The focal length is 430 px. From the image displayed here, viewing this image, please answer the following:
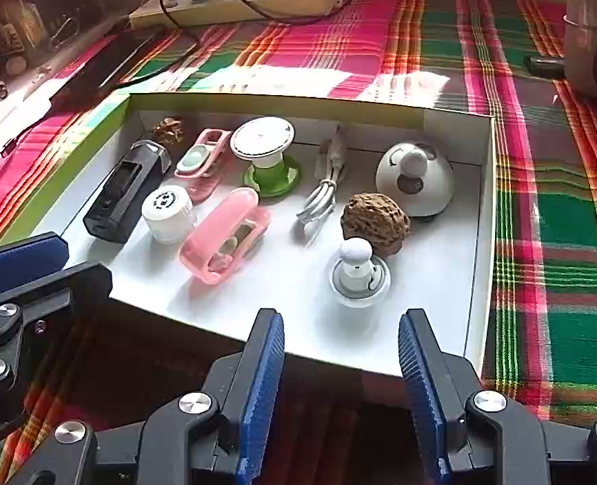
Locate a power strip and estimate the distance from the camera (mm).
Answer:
[234,7], 414 mm

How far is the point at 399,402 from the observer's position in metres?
0.146

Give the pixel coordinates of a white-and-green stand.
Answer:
(265, 153)

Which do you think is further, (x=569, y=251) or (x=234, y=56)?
(x=234, y=56)

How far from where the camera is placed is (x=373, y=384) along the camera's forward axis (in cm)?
13.6

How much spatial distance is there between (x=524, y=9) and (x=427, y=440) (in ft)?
1.599

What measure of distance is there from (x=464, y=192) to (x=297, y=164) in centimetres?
9.6

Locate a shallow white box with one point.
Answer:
[478, 235]

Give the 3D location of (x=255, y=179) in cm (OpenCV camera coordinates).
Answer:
(-2.4, -3.5, 23.4)

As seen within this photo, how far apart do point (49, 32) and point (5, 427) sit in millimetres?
602

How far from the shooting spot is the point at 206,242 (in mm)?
190

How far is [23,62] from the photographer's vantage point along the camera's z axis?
1.579 ft

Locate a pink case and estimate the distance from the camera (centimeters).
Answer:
[224, 235], 19.1 centimeters

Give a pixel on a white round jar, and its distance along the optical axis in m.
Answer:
(167, 211), 0.212 m

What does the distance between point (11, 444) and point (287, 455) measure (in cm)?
14.2

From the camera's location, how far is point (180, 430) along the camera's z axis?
74mm

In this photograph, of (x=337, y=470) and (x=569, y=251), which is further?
(x=569, y=251)

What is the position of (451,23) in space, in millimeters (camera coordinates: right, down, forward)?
(150, -219, 363)

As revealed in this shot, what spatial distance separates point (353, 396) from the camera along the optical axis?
153 millimetres

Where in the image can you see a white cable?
(322, 187)

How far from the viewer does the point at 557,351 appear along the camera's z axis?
0.152m

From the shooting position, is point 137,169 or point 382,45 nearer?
point 137,169

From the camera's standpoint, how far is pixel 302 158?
0.250 meters
